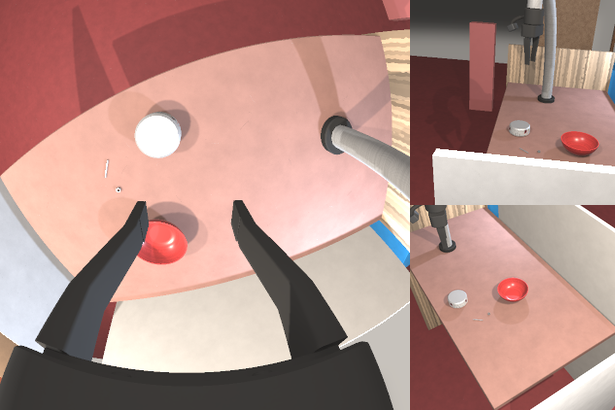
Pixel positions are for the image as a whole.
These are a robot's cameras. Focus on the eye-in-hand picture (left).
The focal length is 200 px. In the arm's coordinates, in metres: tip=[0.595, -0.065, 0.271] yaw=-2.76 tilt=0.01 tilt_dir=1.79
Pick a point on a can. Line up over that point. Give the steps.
Can: pixel (157, 134)
Spot straight below the gripper: (188, 131)
Error right in the picture ≈ -0.056 m
Error up in the picture ≈ 0.002 m
Picture right, in the arm's axes = (cos(yaw), sin(yaw)) = (cos(-2.76), sin(-2.76)) = (-0.928, -0.372)
Picture up, in the arm's axes = (-sin(yaw), cos(yaw)) = (0.372, -0.928)
Move = error right * picture right + error up * picture up = -0.056 * (-0.928, -0.372) + 0.002 * (0.372, -0.928) = (0.053, 0.019) m
Goal = tip + move = (0.595, -0.065) + (0.053, 0.019) = (0.648, -0.046) m
Length of the move = sqrt(0.053^2 + 0.019^2) = 0.056 m
Lined up before moving (within 0.02 m)? 0.056 >= 0.02, so no
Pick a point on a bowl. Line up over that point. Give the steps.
Bowl: pixel (163, 243)
Spot straight below the gripper: (188, 131)
Error right in the picture ≈ -0.068 m
Error up in the picture ≈ -0.281 m
Picture right, in the arm's axes = (cos(yaw), sin(yaw)) = (cos(-2.76), sin(-2.76)) = (-0.928, -0.372)
Picture up, in the arm's axes = (-sin(yaw), cos(yaw)) = (0.372, -0.928)
Move = error right * picture right + error up * picture up = -0.068 * (-0.928, -0.372) + (-0.281) * (0.372, -0.928) = (-0.041, 0.286) m
Goal = tip + move = (0.595, -0.065) + (-0.041, 0.286) = (0.554, 0.221) m
Length of the move = sqrt((-0.041)^2 + 0.286^2) = 0.289 m
Lined up before moving (within 0.02 m)? 0.289 >= 0.02, so no
